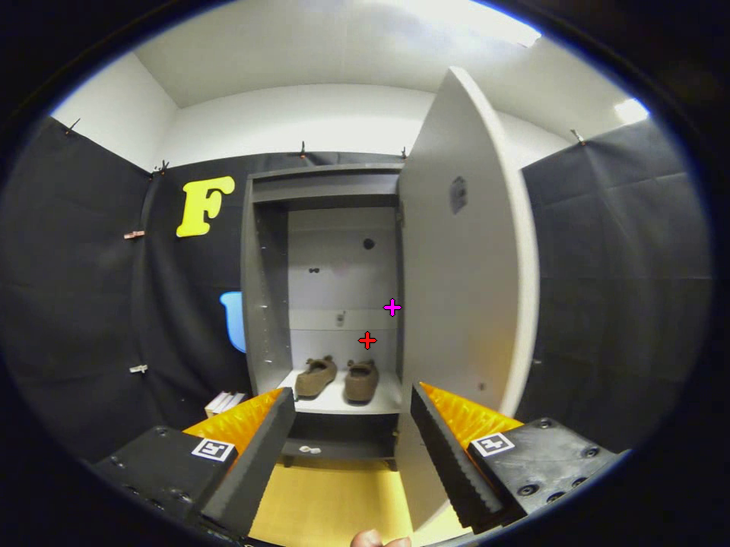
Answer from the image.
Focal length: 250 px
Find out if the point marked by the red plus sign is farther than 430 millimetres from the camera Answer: yes
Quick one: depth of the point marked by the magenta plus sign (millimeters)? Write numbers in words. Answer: seven hundred fifty-nine millimetres
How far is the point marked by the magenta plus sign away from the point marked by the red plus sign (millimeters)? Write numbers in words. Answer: one hundred forty-three millimetres
